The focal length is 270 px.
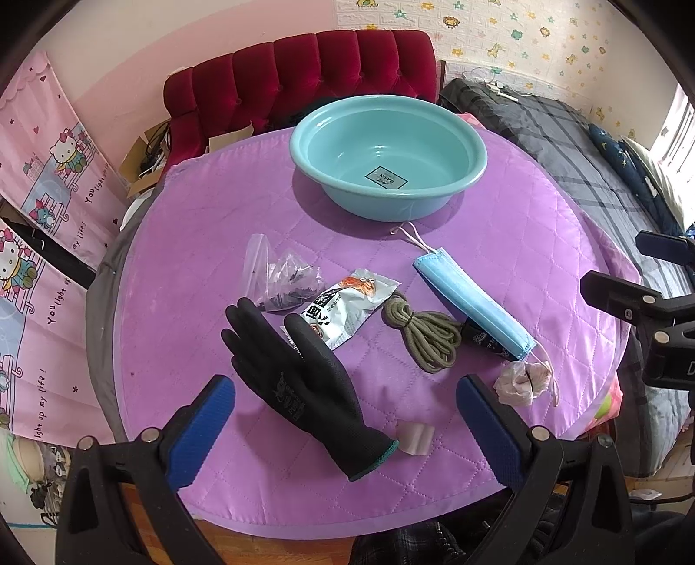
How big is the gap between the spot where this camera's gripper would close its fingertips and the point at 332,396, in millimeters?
111

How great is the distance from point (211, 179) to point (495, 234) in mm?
498

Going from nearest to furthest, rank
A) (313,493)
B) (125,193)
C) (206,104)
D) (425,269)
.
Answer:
1. (313,493)
2. (425,269)
3. (206,104)
4. (125,193)

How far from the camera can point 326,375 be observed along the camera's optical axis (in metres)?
0.227

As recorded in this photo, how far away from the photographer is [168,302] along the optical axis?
0.329 m

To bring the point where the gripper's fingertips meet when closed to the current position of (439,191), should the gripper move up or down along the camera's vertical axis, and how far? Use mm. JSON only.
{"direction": "up", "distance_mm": 150}

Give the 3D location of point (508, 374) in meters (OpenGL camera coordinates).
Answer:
(0.171, -0.076, -0.232)

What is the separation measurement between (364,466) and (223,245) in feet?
1.116

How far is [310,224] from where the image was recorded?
1.208ft

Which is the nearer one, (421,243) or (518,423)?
(518,423)

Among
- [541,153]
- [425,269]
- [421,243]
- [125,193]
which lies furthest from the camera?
[125,193]

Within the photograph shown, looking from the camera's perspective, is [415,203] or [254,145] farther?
[254,145]

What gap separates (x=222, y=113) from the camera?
0.867 meters

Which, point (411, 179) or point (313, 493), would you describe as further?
point (411, 179)

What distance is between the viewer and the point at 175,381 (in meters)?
0.285

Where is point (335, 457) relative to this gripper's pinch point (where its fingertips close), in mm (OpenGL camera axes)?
(-6, -108, -83)

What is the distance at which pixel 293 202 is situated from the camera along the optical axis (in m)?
0.388

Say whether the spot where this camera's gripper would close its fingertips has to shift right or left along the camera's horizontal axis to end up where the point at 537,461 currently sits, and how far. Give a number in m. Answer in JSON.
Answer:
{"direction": "right", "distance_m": 0.056}

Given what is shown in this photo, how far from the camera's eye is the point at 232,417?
271 mm

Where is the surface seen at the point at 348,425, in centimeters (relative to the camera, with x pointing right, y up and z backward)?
(0.5, -11.0, -21.8)

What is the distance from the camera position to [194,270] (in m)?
0.348

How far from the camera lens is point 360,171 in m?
0.400

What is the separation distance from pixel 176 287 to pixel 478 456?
0.452 metres

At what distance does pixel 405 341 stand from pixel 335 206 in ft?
0.718

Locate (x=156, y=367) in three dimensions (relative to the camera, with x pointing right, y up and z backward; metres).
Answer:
(-0.254, -0.091, -0.292)

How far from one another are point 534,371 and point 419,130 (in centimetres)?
40.3

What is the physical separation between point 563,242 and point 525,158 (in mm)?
215
